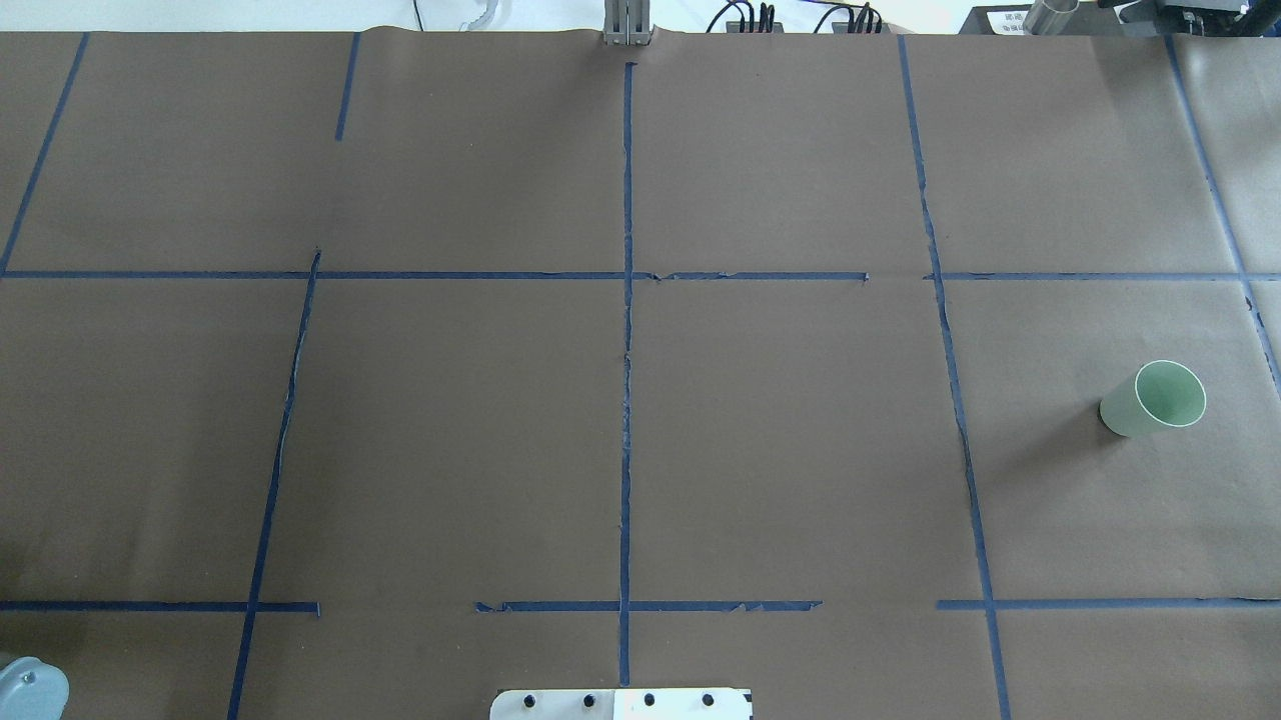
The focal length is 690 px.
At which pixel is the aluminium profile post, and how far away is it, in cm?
(625, 23), 99.3 cm
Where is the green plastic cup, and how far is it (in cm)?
(1163, 392), 80.3 cm
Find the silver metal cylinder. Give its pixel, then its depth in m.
(1046, 18), 1.077 m
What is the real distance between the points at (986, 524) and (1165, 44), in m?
0.802
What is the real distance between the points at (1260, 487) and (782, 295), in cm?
59.3
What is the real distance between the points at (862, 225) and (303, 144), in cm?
77.6
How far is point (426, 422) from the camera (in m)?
0.826
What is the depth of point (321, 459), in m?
0.809
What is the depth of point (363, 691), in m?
0.720
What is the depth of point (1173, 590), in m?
0.767
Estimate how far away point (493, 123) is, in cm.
98.0
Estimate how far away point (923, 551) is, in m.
0.779
